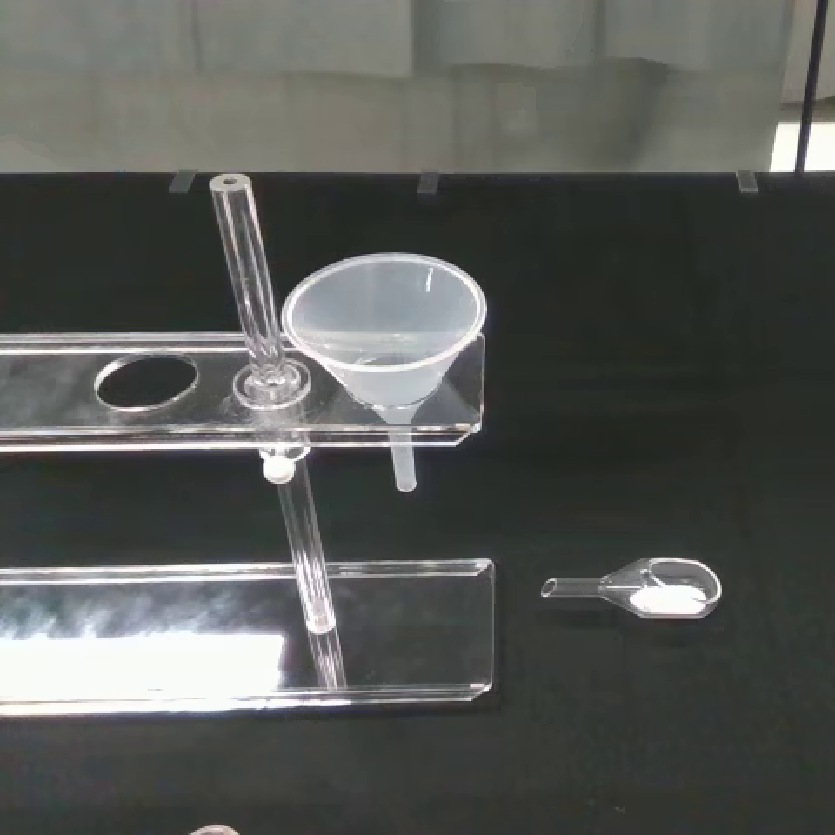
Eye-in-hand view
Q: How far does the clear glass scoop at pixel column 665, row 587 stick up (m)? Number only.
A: 0.018
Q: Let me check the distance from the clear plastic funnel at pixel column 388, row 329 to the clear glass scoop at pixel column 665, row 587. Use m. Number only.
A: 0.238
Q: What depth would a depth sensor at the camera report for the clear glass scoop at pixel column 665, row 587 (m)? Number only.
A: 0.632
